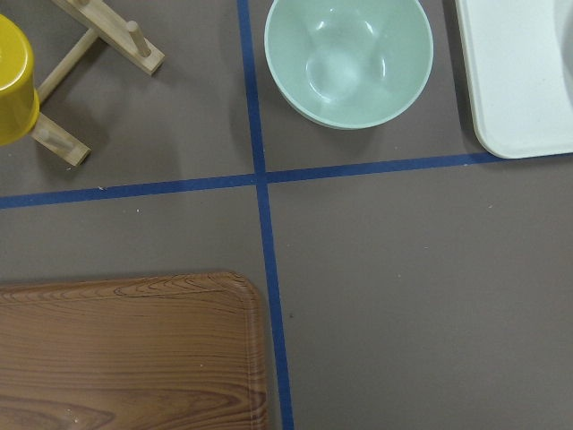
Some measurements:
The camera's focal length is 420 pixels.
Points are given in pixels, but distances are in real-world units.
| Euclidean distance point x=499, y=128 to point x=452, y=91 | 5.6 cm. |
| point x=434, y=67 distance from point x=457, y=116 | 5.0 cm. |
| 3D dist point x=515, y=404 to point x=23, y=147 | 48.9 cm. |
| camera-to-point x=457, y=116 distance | 38.8 cm. |
